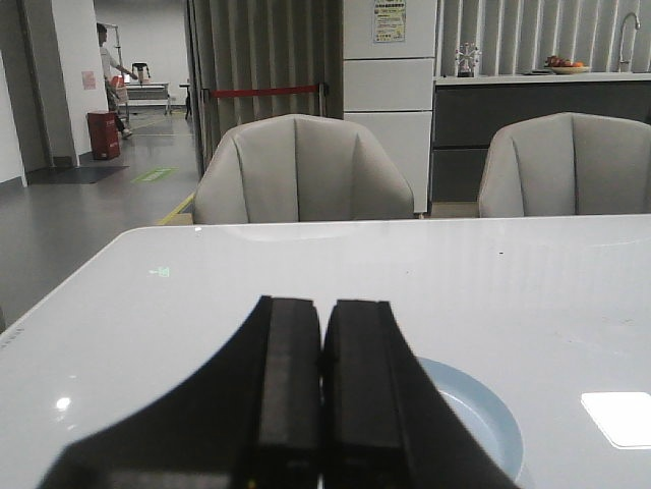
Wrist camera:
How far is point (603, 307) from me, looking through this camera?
Around 57.4 cm.
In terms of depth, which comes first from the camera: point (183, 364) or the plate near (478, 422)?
The plate near (478, 422) is nearer the lens.
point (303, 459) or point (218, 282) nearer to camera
Point (303, 459).
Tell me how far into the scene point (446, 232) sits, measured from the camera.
Around 84.1 cm.
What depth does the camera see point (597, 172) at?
It's 107.3 cm away.
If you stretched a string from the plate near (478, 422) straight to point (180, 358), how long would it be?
28.2 cm or so.
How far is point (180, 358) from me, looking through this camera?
About 49.3 cm from the camera.
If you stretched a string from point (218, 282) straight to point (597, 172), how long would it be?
The distance is about 85.0 cm.
